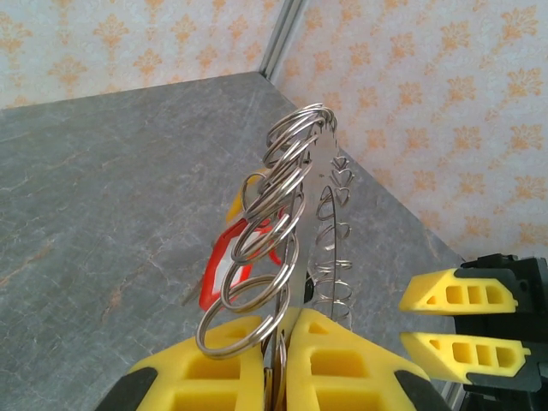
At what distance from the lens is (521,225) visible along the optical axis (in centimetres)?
64.4

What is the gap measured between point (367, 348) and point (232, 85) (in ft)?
2.504

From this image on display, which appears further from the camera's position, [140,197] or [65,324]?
[140,197]

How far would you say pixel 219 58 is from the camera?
75.7cm

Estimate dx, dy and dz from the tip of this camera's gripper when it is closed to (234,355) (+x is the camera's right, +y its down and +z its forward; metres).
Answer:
(-0.009, -0.003, -0.023)

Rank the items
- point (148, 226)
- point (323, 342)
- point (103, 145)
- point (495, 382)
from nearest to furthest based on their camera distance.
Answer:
point (323, 342) < point (495, 382) < point (148, 226) < point (103, 145)

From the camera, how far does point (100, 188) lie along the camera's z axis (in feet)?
1.526

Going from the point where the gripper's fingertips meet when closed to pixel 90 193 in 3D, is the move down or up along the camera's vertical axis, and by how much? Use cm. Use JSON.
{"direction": "up", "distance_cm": 5.1}

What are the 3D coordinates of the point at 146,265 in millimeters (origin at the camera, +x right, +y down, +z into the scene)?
(-154, 74, 421)

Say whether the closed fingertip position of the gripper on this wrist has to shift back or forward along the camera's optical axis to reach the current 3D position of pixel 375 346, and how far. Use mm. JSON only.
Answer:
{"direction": "back", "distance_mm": 21}

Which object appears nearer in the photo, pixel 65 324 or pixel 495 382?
pixel 495 382

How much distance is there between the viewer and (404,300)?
0.211m

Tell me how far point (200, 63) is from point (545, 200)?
726mm

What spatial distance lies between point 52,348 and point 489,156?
0.744 m

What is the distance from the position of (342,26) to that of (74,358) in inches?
30.12

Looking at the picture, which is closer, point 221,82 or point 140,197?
point 140,197

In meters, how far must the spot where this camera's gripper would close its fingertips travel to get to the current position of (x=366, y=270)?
0.494

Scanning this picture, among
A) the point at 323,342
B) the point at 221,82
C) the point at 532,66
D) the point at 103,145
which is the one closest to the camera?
the point at 323,342

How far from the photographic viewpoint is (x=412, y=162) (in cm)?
74.1

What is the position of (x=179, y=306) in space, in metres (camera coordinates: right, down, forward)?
(-0.109, 0.121, 0.404)

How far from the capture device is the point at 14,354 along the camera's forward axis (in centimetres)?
31.7

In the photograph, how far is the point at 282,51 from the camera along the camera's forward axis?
84.8 centimetres

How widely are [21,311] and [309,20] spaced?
77.7cm

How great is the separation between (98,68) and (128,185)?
0.775ft

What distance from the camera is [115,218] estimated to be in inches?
17.52

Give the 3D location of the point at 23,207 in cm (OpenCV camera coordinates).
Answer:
(-30.1, 0.2, 40.8)

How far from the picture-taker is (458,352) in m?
0.194
